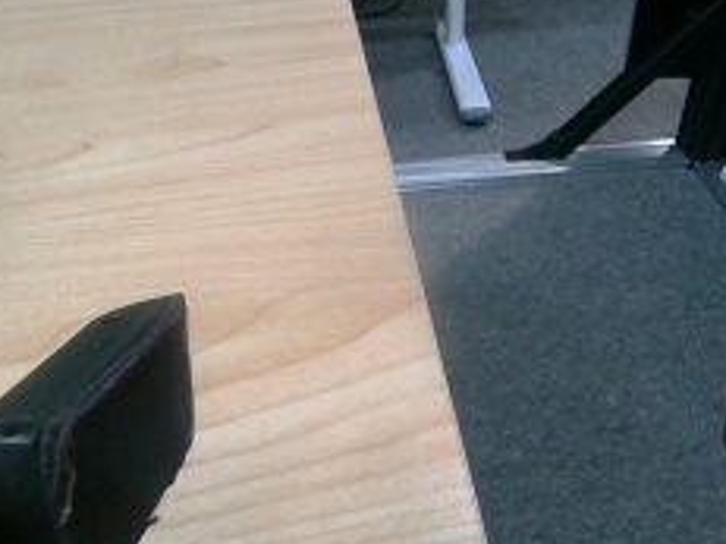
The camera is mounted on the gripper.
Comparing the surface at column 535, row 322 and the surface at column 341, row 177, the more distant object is the surface at column 535, row 322.
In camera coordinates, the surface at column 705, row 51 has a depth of 119.4 centimeters.
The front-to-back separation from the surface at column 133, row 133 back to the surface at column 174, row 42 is 6.5 centimeters.
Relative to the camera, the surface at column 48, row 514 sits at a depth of 6.3 centimeters.
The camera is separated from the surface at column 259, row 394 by 16.2 centimeters.
